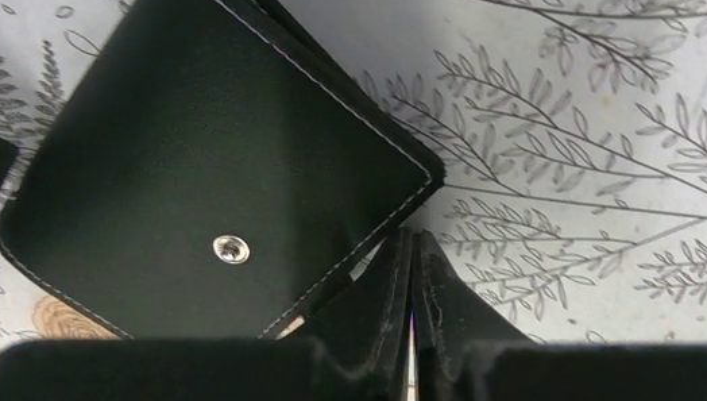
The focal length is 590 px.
Operator: So how far away from us is point [46, 69] in this picture?
[A] 6.2 inches
[B] 11.4 inches
[C] 20.9 inches
[D] 3.4 inches
Robot: [A]
Operator: I want to know how far point [499, 200] is from the camera.
[A] 9.1 inches
[B] 24.8 inches
[C] 15.0 inches
[D] 5.5 inches
Robot: [D]
Operator: In this picture, how far from the camera is the card holder located at [203, 166]?
[A] 3.7 inches
[B] 5.4 inches
Robot: [B]
Operator: Need depth of point [105, 60] from the camera.
[A] 5.2 inches
[B] 10.0 inches
Robot: [A]
Operator: Can you see whether point [55, 62] or point [665, 251] is farther from the camera?
[A] point [55, 62]
[B] point [665, 251]
Robot: [A]
Operator: Say whether point [151, 151] is located less than 2 inches from the camera that shot this.
[A] Yes
[B] No
Robot: [B]
Operator: Compute the depth of point [81, 73] in camera coordinates.
[A] 2.9 inches
[B] 6.1 inches
Robot: [B]
